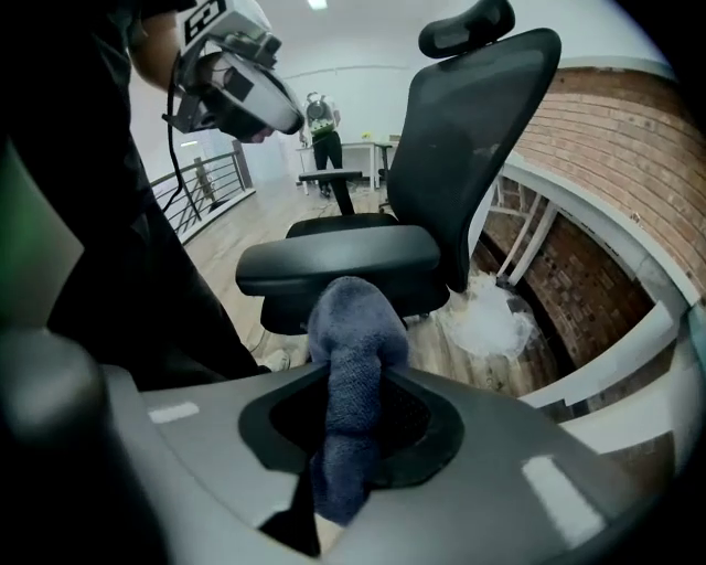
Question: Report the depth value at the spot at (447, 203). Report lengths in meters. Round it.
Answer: 0.35 meters

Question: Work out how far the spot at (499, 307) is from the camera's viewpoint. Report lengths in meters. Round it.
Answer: 0.77 meters

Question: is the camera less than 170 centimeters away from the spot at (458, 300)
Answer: yes

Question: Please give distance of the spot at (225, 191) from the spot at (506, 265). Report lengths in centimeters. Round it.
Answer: 460 centimeters

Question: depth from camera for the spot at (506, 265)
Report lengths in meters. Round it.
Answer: 0.94 meters

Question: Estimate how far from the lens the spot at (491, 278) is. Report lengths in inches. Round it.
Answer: 36 inches

